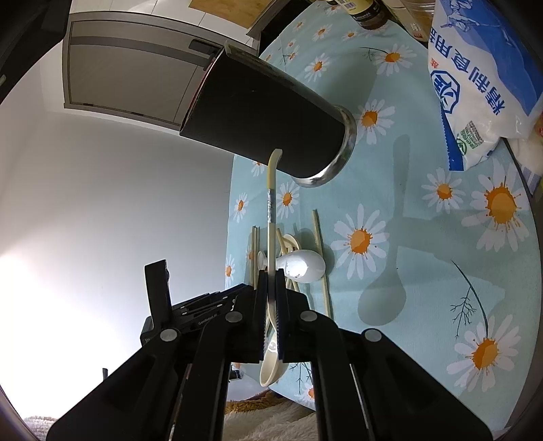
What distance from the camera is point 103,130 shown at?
1149mm

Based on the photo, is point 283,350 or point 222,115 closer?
point 283,350

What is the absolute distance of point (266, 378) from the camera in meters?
0.146

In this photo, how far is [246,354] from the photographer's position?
2.58 inches

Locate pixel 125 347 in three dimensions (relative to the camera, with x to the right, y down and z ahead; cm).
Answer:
(-93.9, 80.3, 93.7)

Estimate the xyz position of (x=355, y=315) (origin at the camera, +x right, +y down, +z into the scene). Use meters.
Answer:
(0.079, 0.083, 0.167)

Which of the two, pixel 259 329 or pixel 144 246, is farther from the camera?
pixel 144 246

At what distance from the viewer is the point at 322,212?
9.01 inches

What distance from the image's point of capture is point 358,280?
17.4cm

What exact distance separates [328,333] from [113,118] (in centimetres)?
195.1

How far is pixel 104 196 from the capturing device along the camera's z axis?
3.634ft

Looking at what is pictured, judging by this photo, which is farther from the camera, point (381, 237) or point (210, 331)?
point (381, 237)

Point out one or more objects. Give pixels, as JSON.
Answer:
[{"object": "cream spoon", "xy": [270, 203]}]

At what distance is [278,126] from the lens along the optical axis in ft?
0.566

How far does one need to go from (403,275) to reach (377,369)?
0.117 metres

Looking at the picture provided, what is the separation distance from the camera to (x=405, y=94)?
0.480 feet

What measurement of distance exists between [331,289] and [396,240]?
0.082 metres

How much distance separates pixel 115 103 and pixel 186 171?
877mm
